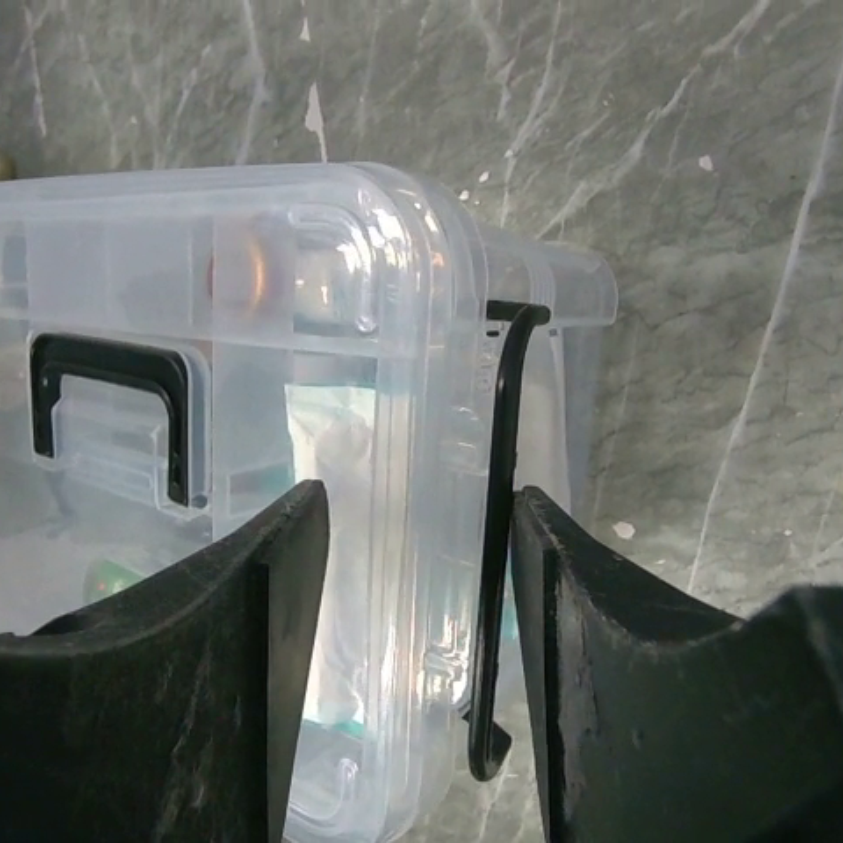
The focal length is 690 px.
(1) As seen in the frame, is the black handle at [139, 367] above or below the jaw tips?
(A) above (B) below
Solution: A
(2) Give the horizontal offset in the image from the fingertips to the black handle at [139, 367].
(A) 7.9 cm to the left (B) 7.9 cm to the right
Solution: A
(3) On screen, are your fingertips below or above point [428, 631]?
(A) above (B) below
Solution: A
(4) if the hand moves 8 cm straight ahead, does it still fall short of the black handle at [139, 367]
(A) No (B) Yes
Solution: A
